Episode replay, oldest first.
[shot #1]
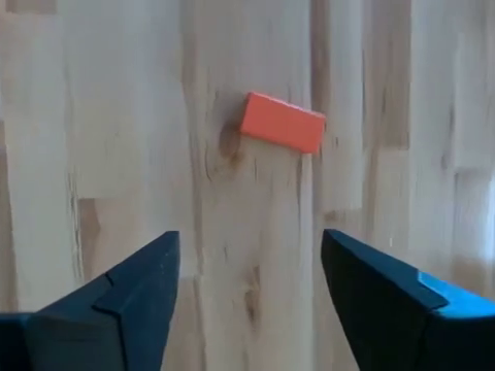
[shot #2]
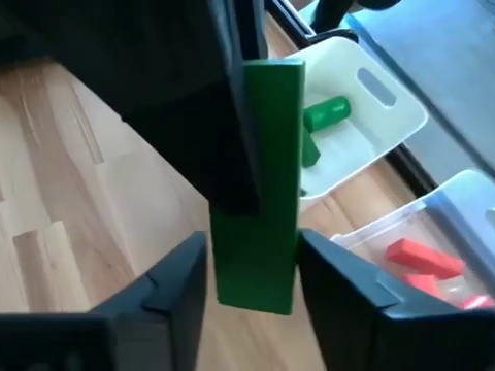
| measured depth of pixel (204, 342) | 28.5 cm |
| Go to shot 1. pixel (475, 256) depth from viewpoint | 31.8 cm |
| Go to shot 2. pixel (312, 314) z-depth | 9.1 cm |
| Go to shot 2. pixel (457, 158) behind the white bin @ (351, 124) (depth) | 130.5 cm |
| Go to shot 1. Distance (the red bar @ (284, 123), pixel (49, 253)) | 19.0 cm |
